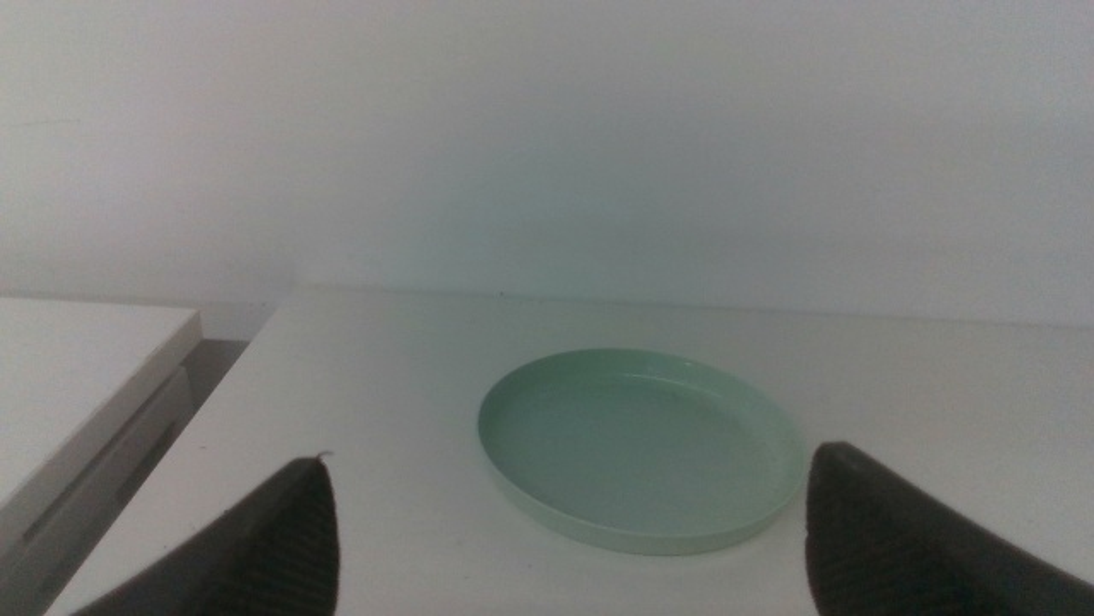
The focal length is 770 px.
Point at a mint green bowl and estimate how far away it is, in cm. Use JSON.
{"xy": [646, 454], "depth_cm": 46.1}
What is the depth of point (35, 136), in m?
0.606
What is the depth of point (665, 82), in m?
0.581
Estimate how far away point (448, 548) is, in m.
0.384
